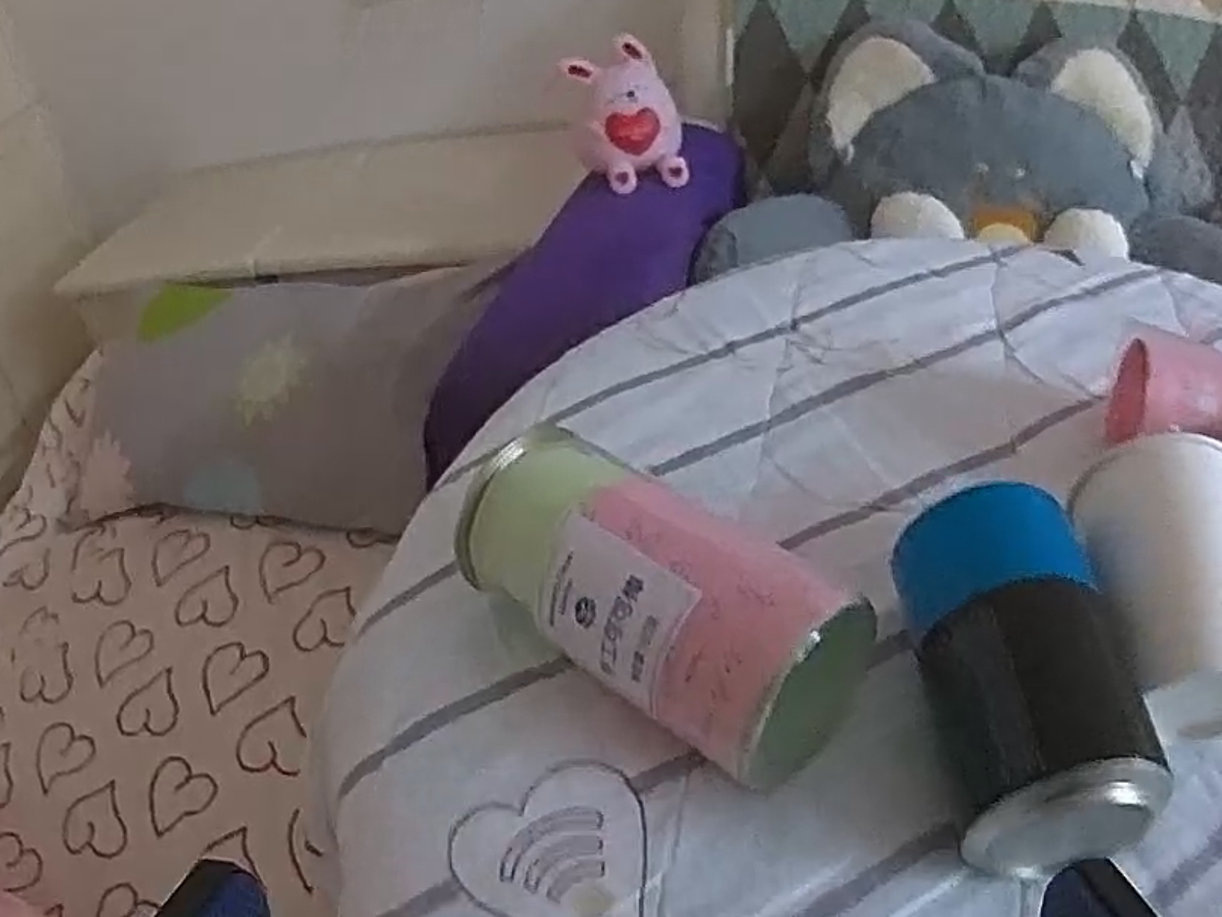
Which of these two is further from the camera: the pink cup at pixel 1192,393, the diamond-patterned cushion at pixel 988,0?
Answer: diamond-patterned cushion
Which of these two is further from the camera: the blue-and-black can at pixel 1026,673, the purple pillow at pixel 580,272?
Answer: purple pillow
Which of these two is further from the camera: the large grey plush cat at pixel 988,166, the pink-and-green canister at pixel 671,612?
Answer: large grey plush cat
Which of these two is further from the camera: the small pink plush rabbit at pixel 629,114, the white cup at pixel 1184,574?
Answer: small pink plush rabbit
